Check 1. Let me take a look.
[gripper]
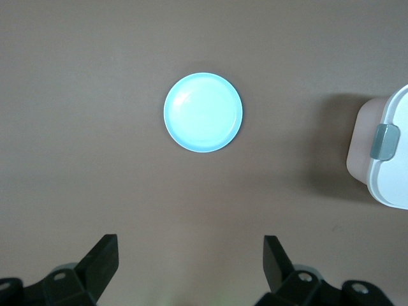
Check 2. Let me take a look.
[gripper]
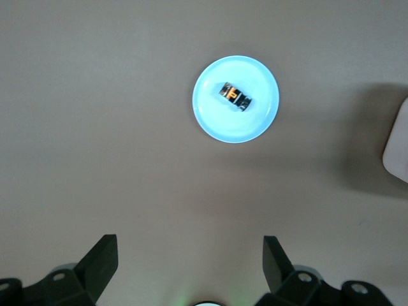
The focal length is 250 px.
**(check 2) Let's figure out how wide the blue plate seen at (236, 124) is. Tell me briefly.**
18.8 cm or so.

